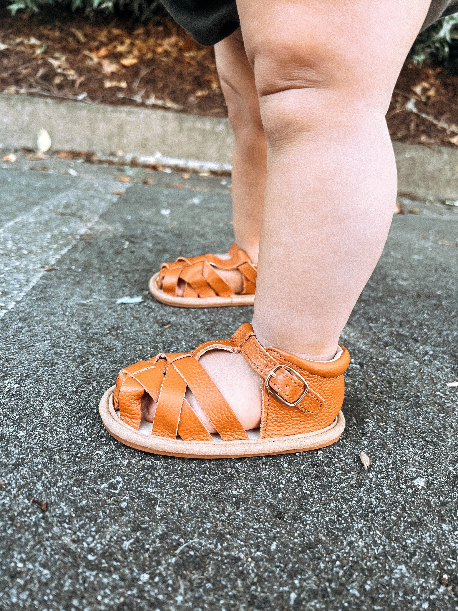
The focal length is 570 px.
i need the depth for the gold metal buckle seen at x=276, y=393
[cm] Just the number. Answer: 29.3
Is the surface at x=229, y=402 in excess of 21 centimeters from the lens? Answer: yes
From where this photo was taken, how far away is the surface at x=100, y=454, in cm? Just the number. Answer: 29.3
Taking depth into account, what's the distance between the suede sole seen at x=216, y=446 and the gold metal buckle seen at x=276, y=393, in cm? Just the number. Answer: 4.2
